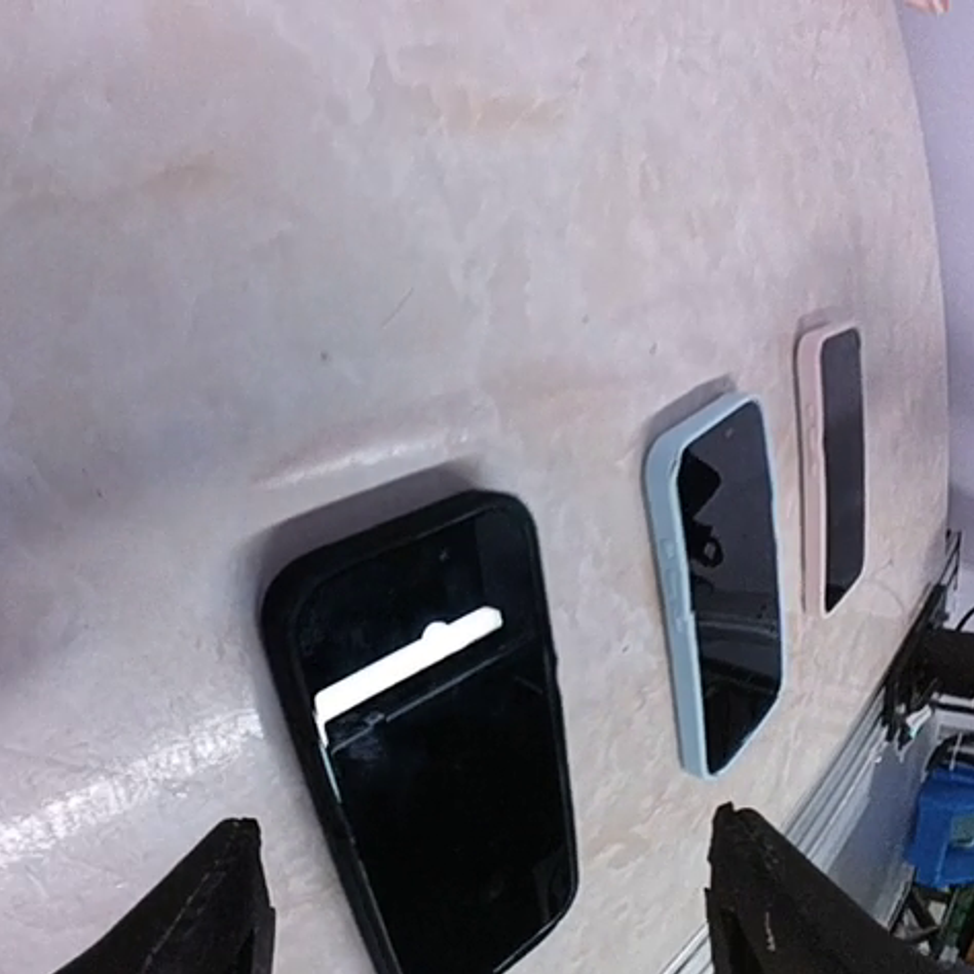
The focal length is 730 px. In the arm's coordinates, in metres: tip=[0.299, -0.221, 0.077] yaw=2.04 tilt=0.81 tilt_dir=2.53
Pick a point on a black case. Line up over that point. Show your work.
Black case: at (438, 781)
Spot straight below the gripper: (255, 708)
Error right in the picture ≈ 0.043 m
Error up in the picture ≈ -0.028 m
Picture right, in the arm's axes = (cos(yaw), sin(yaw)) = (cos(2.04), sin(2.04)) = (-0.452, 0.892)
Picture up, in the arm's axes = (-sin(yaw), cos(yaw)) = (-0.892, -0.452)
Move = error right × picture right + error up × picture up = 0.043 × (-0.452, 0.892) + (-0.028) × (-0.892, -0.452) = (0.006, 0.051) m
New position = tip + move = (0.299, -0.221) + (0.006, 0.051) = (0.305, -0.170) m
Length of the move = √(0.006² + 0.051²) = 0.051 m
Already lined up (within 0.02 m)? 0.051 ≥ 0.02, so no
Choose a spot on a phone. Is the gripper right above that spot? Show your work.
Phone: at (831, 368)
Spot straight below the gripper: (255, 708)
Error right in the picture ≈ 0.290 m
Error up in the picture ≈ 0.084 m
Picture right, in the arm's axes = (cos(yaw), sin(yaw)) = (cos(2.04), sin(2.04)) = (-0.452, 0.892)
Picture up, in the arm's axes = (-sin(yaw), cos(yaw)) = (-0.892, -0.452)
Move = error right × picture right + error up × picture up = 0.290 × (-0.452, 0.892) + 0.084 × (-0.892, -0.452) = (-0.206, 0.221) m
New position = tip + move = (0.299, -0.221) + (-0.206, 0.221) = (0.093, 0.000) m
Length of the move = √((-0.206)² + 0.221²) = 0.302 m
Lined up (within 0.02 m)? 0.302 ≥ 0.02, so no
